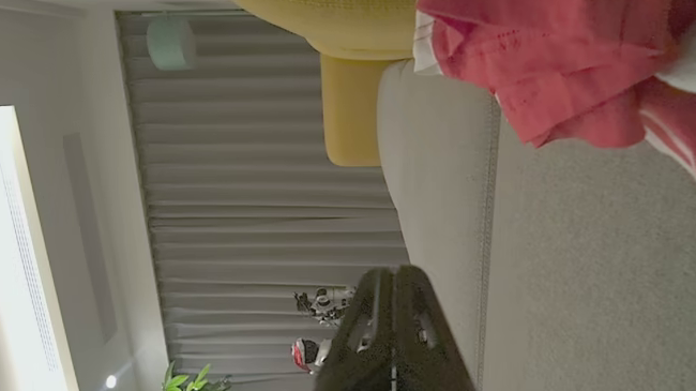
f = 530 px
**Question:** How far away does the spot at pixel [186, 61] sit from the point where this was shot (meters)?
**Answer:** 3.35

**Question:** Depth of the spot at pixel [386, 239] minus depth of the spot at pixel [620, 327] (meters)?
**Answer:** 3.85

**Question:** Please report the distance between the lens and the spot at pixel [187, 270]. Answer in meters.
**Answer:** 4.20

**Question:** Is it more than 0.13m from the camera to the spot at pixel [590, 237]?
**Answer:** yes

**Question:** How much distance separates the camera from the spot at pixel [214, 122] (meters)?
**Answer:** 3.93

